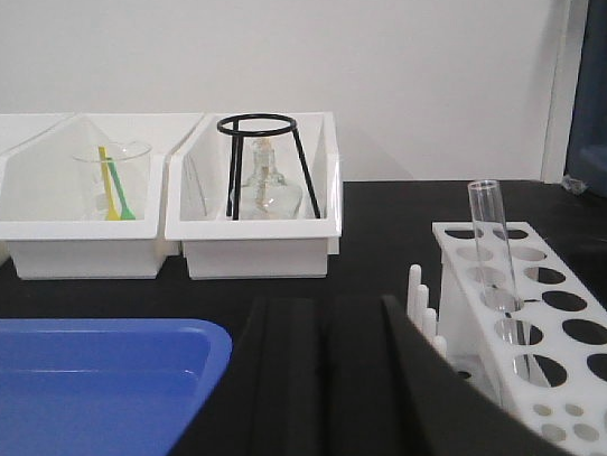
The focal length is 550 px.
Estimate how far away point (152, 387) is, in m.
0.380
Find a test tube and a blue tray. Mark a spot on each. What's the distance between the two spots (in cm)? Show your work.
Test tube: at (498, 297), depth ~ 30.0 cm
Blue tray: at (71, 397), depth ~ 37.3 cm
Difference in the image plane ~ 27.7 cm
Depth difference = 37.3 - 30.0 = 7.3 cm
Total distance = sqrt(difference in the image plane**2 + depth difference**2) = sqrt(27.7**2 + 7.3**2) = 28.6 cm
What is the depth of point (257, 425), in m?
0.073
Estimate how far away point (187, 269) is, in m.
0.537
